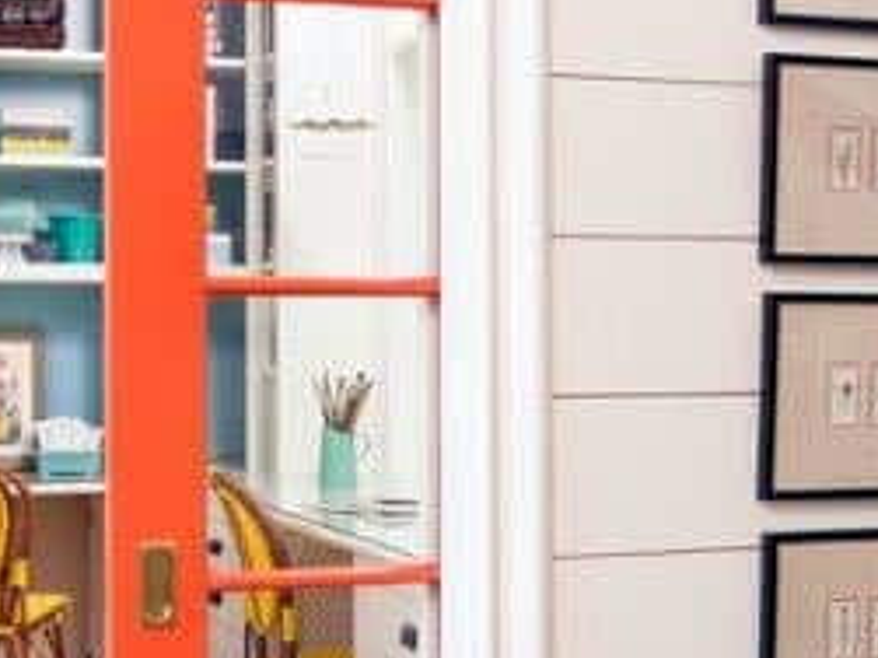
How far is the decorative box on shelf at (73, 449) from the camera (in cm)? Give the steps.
Edges: (34, 449), (103, 449)
Actual size ~ 21.9 cm
Size in pixels = 103 - 34 = 69 px
Focal length ~ 1830 px
Distance = focal length * actual size / size in pixels = 1830 * 21.9 / 69 = 580.8 cm
